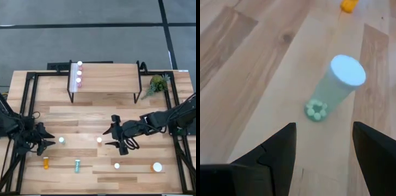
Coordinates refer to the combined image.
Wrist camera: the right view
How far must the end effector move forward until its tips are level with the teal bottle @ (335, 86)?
15 mm
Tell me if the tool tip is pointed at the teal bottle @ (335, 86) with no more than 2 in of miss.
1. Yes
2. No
1. Yes
